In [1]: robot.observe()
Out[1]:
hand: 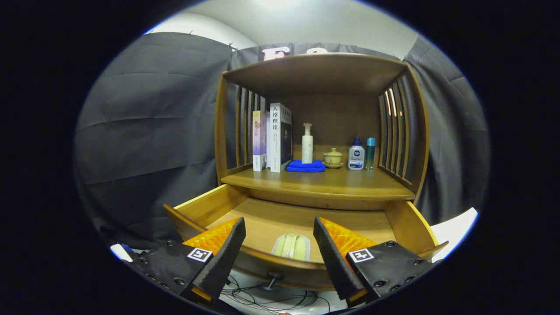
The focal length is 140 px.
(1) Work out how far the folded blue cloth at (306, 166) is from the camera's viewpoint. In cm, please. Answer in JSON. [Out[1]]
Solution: {"answer_cm": 49.3}
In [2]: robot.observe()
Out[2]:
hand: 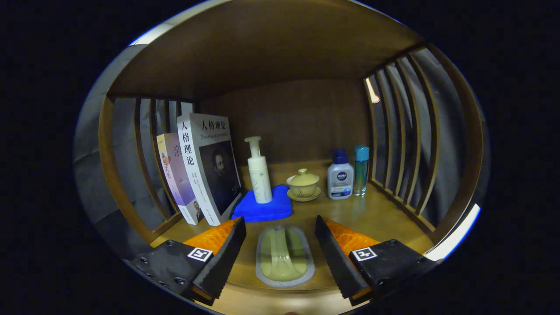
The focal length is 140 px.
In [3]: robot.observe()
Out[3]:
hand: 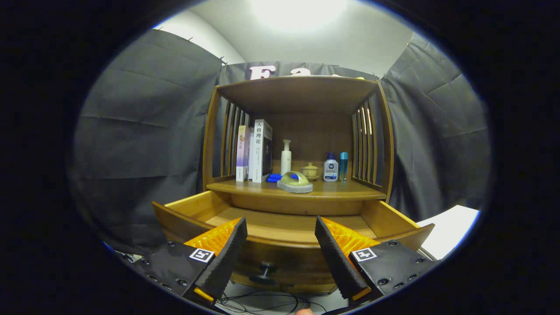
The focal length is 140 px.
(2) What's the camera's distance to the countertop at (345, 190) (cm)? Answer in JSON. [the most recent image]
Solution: {"answer_cm": 39.8}
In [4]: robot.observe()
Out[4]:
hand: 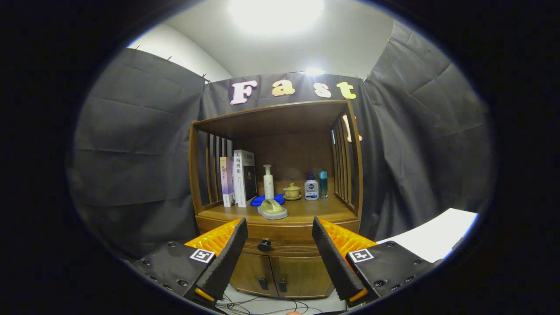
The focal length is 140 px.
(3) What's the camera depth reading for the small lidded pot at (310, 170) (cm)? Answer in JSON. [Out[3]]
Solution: {"answer_cm": 58.4}
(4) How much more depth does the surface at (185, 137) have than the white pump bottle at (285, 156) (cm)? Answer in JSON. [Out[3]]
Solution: {"answer_cm": 22.8}
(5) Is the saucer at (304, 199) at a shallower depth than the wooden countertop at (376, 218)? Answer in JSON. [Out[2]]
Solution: {"answer": false}
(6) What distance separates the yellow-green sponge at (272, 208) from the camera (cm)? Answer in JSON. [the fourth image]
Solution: {"answer_cm": 41.3}
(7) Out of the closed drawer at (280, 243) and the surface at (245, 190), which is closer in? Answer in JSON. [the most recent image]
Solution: {"answer": "closed drawer at (280, 243)"}
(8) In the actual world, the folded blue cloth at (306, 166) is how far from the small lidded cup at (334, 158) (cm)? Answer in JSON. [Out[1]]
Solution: {"answer_cm": 11.7}
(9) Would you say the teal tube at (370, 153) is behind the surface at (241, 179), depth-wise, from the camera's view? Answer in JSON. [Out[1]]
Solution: {"answer": true}
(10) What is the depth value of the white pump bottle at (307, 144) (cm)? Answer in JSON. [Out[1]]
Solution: {"answer_cm": 53.5}
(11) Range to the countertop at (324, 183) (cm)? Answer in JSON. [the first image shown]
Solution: {"answer_cm": 36.1}
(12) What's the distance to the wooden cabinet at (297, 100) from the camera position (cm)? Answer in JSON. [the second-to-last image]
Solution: {"answer_cm": 52.9}
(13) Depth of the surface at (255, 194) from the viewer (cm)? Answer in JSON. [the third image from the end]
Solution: {"answer_cm": 33.3}
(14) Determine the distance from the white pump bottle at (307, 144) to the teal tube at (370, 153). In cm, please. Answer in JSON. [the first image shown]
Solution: {"answer_cm": 25.0}
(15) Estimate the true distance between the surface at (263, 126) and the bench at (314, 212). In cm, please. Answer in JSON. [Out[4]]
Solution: {"answer_cm": 42.7}
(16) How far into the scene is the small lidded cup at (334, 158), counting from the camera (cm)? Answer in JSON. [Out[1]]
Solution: {"answer_cm": 51.2}
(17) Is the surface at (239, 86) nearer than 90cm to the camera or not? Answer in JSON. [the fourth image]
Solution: {"answer": false}
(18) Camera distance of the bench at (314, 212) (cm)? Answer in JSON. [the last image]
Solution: {"answer_cm": 44.4}
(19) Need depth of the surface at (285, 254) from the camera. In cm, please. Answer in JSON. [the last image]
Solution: {"answer_cm": 34.4}
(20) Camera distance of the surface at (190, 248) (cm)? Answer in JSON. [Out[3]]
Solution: {"answer_cm": 6.2}
